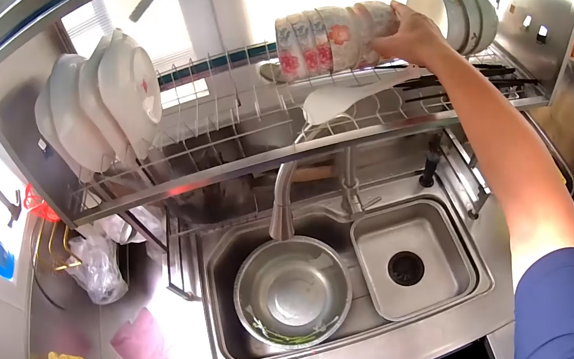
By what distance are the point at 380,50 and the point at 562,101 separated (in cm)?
55.0

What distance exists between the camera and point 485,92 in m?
0.300

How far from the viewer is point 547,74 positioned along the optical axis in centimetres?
40.2

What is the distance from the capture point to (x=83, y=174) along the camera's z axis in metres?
0.397

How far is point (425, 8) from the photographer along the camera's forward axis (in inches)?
19.55

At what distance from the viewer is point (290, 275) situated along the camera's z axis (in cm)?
94.9

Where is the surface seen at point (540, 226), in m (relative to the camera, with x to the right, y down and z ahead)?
(0.245, 0.043, 0.235)

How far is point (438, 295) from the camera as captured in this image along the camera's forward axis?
0.791 m

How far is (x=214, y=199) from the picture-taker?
690 millimetres

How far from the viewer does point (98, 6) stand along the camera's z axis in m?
0.476

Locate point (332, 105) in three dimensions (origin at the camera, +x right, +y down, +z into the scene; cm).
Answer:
(6.6, -11.0, 46.1)

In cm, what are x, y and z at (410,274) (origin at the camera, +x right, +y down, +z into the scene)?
(35.6, 27.8, 84.7)

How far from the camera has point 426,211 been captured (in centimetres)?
90.5
